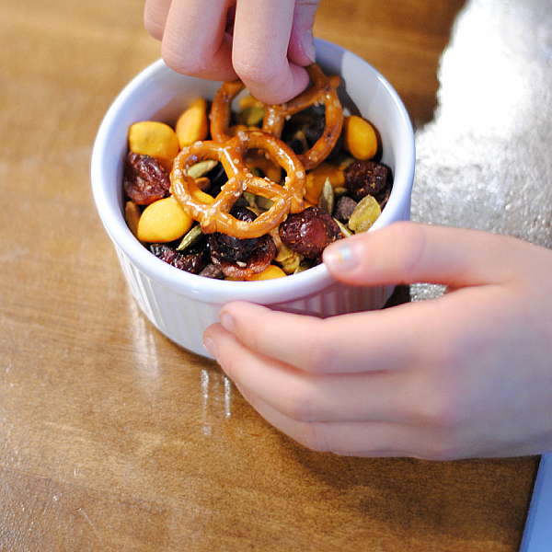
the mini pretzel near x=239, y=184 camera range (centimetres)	25
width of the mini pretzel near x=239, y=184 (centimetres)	4
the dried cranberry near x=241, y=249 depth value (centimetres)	24
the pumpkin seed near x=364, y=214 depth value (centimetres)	25
